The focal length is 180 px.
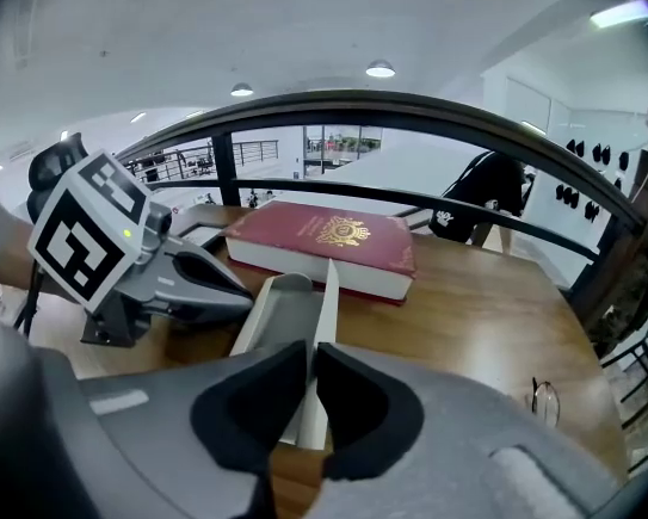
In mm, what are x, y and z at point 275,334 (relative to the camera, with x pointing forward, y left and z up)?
(171, 49, -76)

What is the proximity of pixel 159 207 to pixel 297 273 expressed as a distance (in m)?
0.158

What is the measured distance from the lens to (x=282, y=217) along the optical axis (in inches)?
11.66

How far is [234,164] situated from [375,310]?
0.607 metres

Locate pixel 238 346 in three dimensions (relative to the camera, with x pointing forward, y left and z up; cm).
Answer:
(15.2, 8.1, -8.4)

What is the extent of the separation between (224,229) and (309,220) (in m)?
0.136

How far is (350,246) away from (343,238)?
0.94 inches

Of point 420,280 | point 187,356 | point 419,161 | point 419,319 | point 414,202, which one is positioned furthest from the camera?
point 419,161

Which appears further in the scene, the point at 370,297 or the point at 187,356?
the point at 370,297

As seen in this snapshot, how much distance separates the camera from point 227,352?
0.512ft

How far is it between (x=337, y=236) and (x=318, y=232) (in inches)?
1.17

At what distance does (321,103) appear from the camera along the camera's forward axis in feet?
1.057

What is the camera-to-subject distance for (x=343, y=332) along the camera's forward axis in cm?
18.4

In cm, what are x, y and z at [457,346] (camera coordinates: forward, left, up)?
(16.4, -14.7, -9.5)

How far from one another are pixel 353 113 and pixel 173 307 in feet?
1.485

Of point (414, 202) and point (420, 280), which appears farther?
point (414, 202)

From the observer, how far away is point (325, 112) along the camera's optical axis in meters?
0.338

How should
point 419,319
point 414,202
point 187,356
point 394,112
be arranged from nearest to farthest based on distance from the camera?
point 187,356
point 419,319
point 394,112
point 414,202

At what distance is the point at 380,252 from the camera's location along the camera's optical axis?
21.9 cm

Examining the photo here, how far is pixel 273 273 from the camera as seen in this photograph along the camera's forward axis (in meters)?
0.250

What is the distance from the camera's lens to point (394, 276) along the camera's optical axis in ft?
0.646

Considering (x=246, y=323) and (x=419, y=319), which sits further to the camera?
(x=419, y=319)

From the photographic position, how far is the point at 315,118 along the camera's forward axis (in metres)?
0.351
